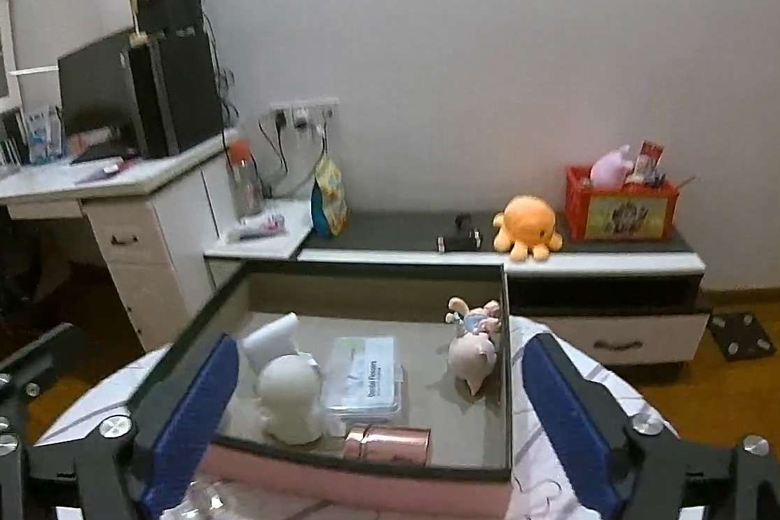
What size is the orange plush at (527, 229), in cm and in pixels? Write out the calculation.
Actual size ≈ 15.3 cm
Edge pixels: (526, 195), (528, 253)
Apparent size = √((528 − 526)² + (253 − 195)²) = 58 px
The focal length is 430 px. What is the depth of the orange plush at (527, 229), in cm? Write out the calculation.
Depth = focal length × actual size / apparent size = 430 × 15.3 / 58 = 113.4 cm
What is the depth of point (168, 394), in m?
0.08
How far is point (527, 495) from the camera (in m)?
0.23
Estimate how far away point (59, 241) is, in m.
2.07
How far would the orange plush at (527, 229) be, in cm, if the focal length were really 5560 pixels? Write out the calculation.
Depth = focal length × actual size / apparent size = 5560 × 15.3 / 58 = 1466.7 cm
